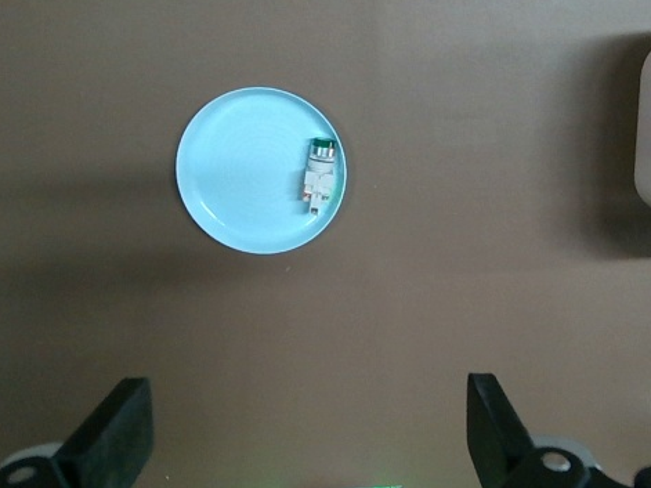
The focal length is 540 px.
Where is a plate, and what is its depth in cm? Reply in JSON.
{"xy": [237, 185], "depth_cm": 60.0}
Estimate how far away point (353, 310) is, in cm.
63.9
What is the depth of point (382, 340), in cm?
64.9
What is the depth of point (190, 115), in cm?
58.6
